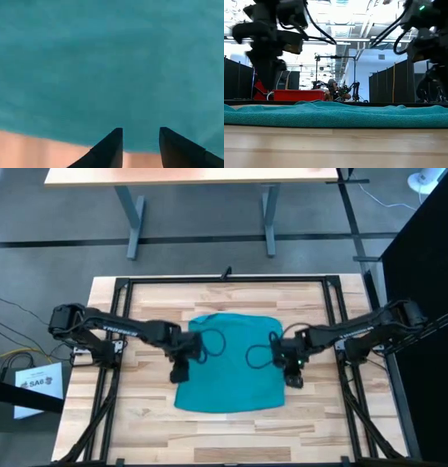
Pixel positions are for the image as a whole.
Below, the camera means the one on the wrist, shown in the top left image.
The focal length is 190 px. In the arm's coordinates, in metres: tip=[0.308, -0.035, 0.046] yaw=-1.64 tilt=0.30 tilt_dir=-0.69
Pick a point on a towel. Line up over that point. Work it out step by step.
Towel: at (114, 69)
Where the gripper would land: (126, 118)
Error right in the image ≈ -0.011 m
Error up in the image ≈ 0.044 m
Image right, in the arm's axes = (cos(yaw), sin(yaw)) = (cos(-1.64), sin(-1.64)) = (-0.069, -0.998)
Image up, in the arm's axes = (-sin(yaw), cos(yaw)) = (0.998, -0.069)
Move = error right * image right + error up * image up = -0.011 * (-0.069, -0.998) + 0.044 * (0.998, -0.069) = (0.045, 0.008) m
Goal = tip + move = (0.308, -0.035) + (0.045, 0.008) = (0.353, -0.027) m
Length of the move = sqrt(0.045^2 + 0.008^2) = 0.046 m
Lined up before the move (within 0.02 m)? 0.046 >= 0.02, so no
